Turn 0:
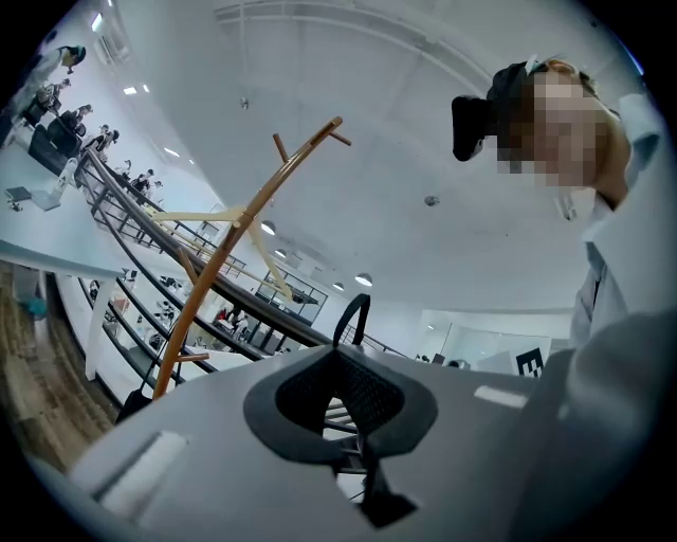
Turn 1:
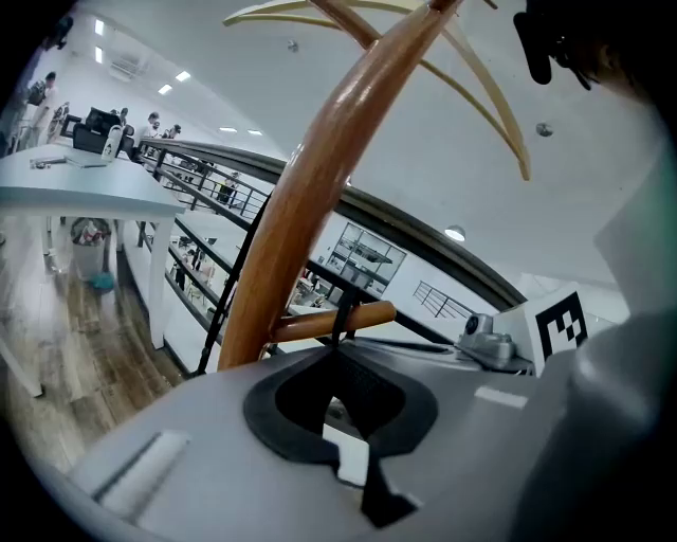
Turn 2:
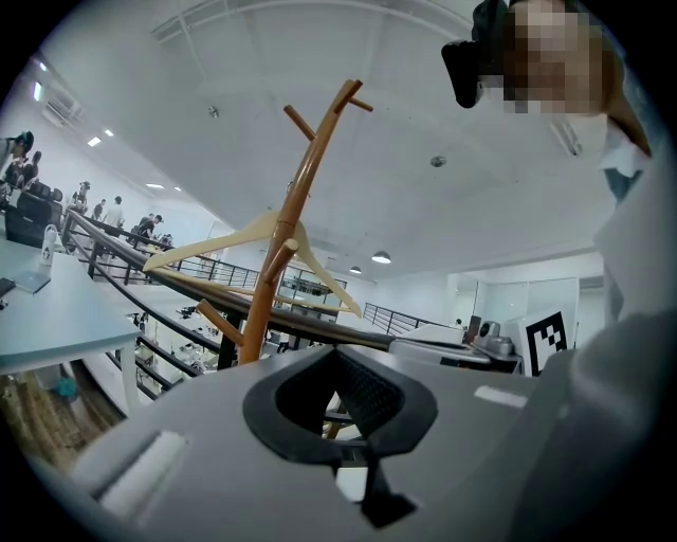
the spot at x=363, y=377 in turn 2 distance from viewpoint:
8 centimeters
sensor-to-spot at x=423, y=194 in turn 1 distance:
369 centimeters
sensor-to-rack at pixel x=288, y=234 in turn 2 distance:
24 centimeters
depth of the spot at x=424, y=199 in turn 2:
278 centimeters
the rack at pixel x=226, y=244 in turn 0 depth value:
31 centimeters
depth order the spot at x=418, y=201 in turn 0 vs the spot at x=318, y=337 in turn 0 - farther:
the spot at x=418, y=201 in turn 0
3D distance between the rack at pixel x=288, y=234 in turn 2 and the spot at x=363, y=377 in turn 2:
22 centimeters
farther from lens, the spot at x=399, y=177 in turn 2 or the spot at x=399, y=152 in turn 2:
the spot at x=399, y=177 in turn 2
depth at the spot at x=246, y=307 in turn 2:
53 centimeters
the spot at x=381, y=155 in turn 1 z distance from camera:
335 centimeters
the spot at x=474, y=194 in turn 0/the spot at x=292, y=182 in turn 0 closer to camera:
the spot at x=474, y=194 in turn 0
